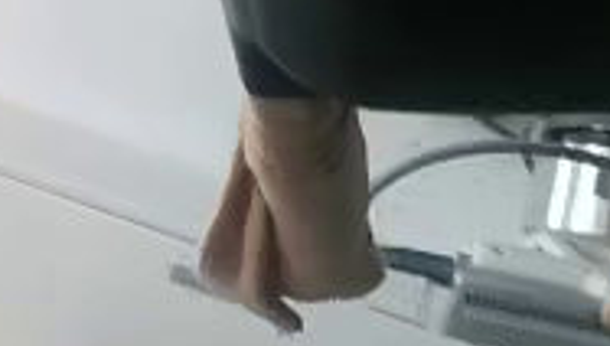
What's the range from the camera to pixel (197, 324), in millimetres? I'd estimate 1286 mm.
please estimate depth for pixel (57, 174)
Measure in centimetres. About 136.0 cm.
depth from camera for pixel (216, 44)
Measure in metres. 1.450 m from the camera.
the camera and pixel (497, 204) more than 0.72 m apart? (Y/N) Y
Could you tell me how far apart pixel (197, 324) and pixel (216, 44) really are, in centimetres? They're about 41.0 cm apart.
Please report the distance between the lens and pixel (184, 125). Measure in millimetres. Roughly 1485 mm.
